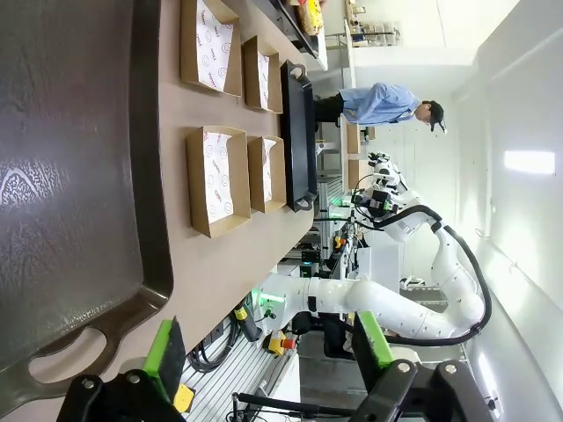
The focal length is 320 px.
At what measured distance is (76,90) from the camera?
21.9cm

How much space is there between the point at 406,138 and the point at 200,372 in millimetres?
4422

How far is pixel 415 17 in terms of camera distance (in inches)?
140.86

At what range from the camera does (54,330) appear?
7.83 inches

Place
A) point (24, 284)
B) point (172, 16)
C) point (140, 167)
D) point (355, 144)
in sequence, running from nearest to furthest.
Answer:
point (24, 284) < point (140, 167) < point (172, 16) < point (355, 144)

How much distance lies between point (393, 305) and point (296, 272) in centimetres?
169.3

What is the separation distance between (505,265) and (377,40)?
3.397 meters

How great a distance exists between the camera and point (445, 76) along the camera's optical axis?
3710mm

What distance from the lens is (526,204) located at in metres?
2.466

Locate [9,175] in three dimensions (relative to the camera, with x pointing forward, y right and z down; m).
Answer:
(0.165, -0.193, -0.028)

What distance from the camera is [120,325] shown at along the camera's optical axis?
25.6 cm

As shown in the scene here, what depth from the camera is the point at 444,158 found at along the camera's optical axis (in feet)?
13.788

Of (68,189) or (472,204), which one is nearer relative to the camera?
(68,189)

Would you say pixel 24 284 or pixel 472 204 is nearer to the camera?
pixel 24 284

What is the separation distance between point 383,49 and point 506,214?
262.7cm

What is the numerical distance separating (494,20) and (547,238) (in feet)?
8.559

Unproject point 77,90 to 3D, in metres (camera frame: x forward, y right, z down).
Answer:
(0.220, -0.175, -0.108)

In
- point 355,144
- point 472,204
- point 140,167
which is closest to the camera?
point 140,167

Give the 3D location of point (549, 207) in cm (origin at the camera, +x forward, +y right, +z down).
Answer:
(204.1, 231.5, -6.1)

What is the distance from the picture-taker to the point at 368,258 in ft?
8.650

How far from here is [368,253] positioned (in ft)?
8.649

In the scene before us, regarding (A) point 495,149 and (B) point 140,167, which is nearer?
(B) point 140,167

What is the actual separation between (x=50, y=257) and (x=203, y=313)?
261mm
